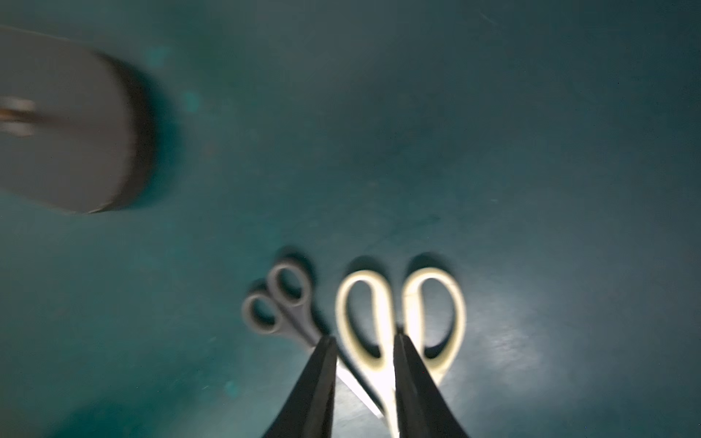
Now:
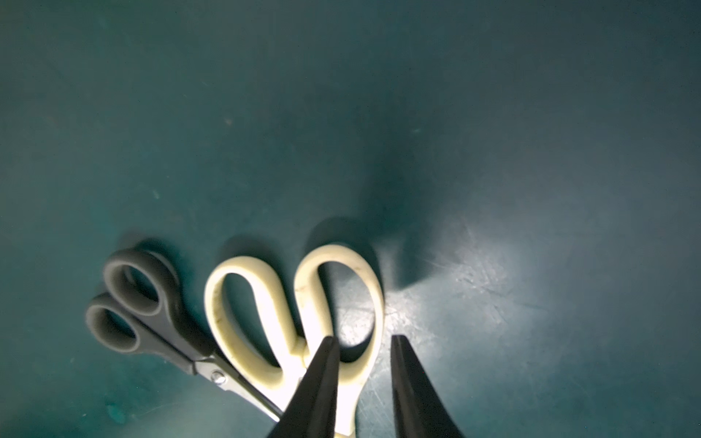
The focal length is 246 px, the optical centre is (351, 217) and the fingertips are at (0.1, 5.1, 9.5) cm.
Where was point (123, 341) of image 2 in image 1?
[263, 325]
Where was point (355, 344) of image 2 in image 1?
[436, 344]
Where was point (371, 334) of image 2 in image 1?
[450, 337]
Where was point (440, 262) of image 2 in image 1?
[505, 288]
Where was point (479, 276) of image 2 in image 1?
[532, 300]
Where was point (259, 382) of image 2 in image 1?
[366, 366]
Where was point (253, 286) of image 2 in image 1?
[376, 290]
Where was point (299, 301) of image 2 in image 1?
[406, 304]
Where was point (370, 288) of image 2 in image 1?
[456, 300]
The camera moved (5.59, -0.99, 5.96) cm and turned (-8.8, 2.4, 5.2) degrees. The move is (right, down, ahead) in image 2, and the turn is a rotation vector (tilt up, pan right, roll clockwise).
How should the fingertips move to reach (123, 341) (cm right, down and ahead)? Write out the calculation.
Same point in image 1: (263, 325)
Lens distortion: small
Corrected for the turn = (263, 325) rotated by (8.8, -2.4, -5.2) degrees = (265, 291)
Disparity in x = 265 - 123 = 142 px
Pixels from centre = 265 - 351 = -86 px
Depth = (focal length · move right - pixels from centre · move ahead) / disparity = (246 · 5.59 - (-86) · 5.96) / 142 = (1375.14 - (-512.56)) / 142 = 1887.7 / 142 = 13.3 cm
Right of the camera ≈ -12.4 cm
Down from the camera ≈ 6.3 cm
Offset = (right, down, depth) - fingertips = (-12.4, 6.3, 13.3) - (0.1, 5.1, 9.5) = (-12.5, 1.2, 3.8) cm
Would the fingertips close on that exact spot? no
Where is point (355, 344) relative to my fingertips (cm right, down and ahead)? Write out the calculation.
Same point in image 1: (436, 344)
Lens distortion: small
Corrected for the turn = (436, 344) rotated by (8.8, -2.4, -5.2) degrees = (429, 291)
Disparity in x = 429 - 355 = 74 px
Pixels from centre = 429 - 351 = 78 px
Depth = (focal length · move right - pixels from centre · move ahead) / disparity = (246 · 5.59 - 78 · 5.96) / 74 = (1375.14 - 464.88) / 74 = 910.26 / 74 = 12.3 cm
Right of the camera ≈ 0.2 cm
Down from the camera ≈ 6.0 cm
Offset = (right, down, depth) - fingertips = (0.2, 6.0, 12.3) - (0.1, 5.1, 9.5) = (0.1, 0.9, 2.8) cm
Would the fingertips close on that exact spot? no
